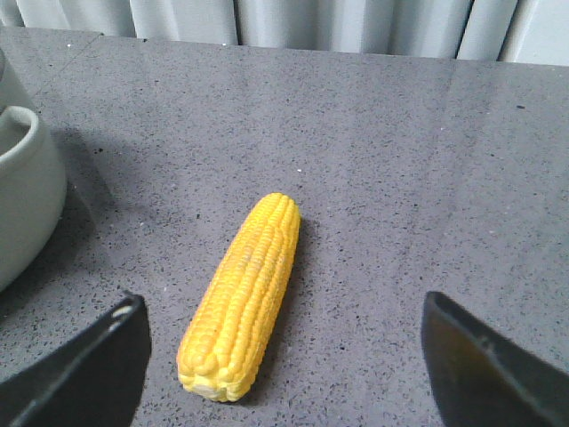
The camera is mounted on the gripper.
Say the depth of the corn near (244, 288). (in cm) Write numbers in words. Answer: Twenty-seven centimetres.
With the spot at pixel (108, 237) as zero, what's the depth of the spot at pixel (164, 80) (cm)? Write numbers in words. Answer: Eighteen centimetres.
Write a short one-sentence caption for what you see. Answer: A yellow ear of corn lies on a speckled grey countertop between two dark gripper fingertips.
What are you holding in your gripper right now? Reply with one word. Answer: Nothing
Which is nearest the camera out of the spot at pixel (275, 143) and the spot at pixel (135, 40)? Answer: The spot at pixel (275, 143).
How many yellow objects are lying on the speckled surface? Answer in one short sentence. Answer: There is one yellow object on the surface.
